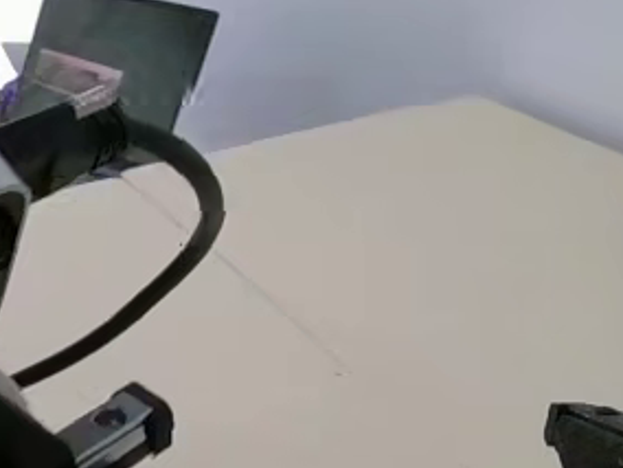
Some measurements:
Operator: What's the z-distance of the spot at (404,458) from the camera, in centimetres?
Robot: The depth is 41.0 cm.
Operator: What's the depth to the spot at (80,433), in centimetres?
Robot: I'd estimate 15.6 cm.
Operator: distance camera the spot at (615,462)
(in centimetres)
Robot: The spot at (615,462) sits about 9.3 cm away.
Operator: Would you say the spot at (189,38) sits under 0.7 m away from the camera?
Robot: No.
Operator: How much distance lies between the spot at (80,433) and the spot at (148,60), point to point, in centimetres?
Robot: approx 85.7 cm
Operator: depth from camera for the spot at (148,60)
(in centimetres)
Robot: Close to 97.1 cm.
